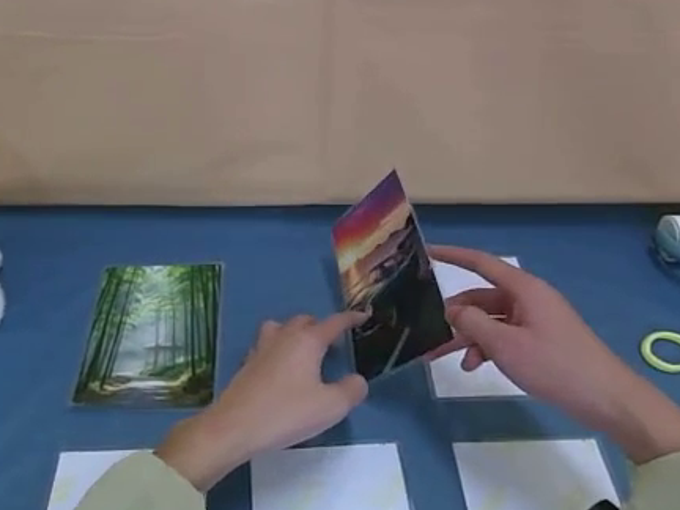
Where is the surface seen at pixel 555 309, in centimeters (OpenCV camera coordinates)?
(12.8, 3.5, 46.5)

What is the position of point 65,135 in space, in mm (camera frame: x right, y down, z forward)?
(-233, -112, 613)

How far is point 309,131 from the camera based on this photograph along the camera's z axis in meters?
0.625

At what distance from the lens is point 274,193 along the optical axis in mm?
673

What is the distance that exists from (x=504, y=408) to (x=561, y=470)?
59mm

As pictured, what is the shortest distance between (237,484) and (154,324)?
6.58 inches

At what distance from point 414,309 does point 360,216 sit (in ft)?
0.336

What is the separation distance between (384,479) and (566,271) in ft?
0.983

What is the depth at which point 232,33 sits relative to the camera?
0.552 metres

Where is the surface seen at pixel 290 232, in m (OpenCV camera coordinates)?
(-0.048, -0.024, 0.711)

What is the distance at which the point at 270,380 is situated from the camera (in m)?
0.475

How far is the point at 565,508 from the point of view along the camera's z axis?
53.6 centimetres

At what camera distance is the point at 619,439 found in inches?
17.33

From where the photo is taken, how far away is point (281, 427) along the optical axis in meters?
0.462

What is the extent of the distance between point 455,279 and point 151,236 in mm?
307

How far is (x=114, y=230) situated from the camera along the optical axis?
2.278ft

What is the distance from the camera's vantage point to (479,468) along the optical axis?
21.76 inches
